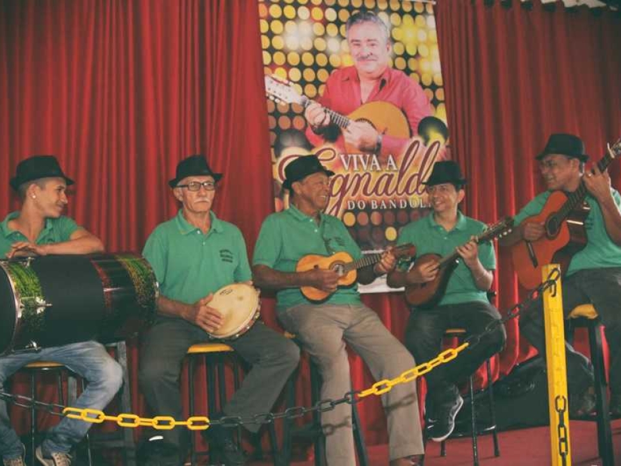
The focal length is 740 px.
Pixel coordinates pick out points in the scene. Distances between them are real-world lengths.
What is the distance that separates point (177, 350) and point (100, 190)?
4.40 ft

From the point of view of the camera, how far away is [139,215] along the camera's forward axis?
4.63 metres

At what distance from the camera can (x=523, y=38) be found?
5769mm

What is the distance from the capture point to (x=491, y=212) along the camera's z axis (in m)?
5.44

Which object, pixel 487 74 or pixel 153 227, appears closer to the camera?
pixel 153 227

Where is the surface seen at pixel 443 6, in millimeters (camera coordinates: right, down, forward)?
(996, -1704, 5523)

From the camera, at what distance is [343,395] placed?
150 inches

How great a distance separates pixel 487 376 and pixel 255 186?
2100 mm

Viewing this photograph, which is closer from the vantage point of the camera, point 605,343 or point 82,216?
point 82,216

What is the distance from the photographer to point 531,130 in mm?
5734

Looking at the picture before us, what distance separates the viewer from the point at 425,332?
4.27 m

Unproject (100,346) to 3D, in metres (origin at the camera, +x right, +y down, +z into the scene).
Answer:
(-1.05, 0.57, 3.68)

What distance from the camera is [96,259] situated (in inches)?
140

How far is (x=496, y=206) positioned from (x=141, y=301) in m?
2.99

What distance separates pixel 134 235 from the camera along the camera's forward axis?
15.0ft

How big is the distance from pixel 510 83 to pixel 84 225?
3377mm

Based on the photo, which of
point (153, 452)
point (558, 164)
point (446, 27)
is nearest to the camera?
point (153, 452)

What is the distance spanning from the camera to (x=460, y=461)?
4.21 m

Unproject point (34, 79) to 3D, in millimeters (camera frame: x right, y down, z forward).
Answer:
(-1674, -931, 4481)

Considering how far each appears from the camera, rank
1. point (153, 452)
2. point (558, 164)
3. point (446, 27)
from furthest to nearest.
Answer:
point (446, 27) > point (558, 164) > point (153, 452)

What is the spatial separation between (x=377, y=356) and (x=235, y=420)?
0.97m

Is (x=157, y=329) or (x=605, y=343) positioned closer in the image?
(x=157, y=329)

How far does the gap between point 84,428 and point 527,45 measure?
4.34m
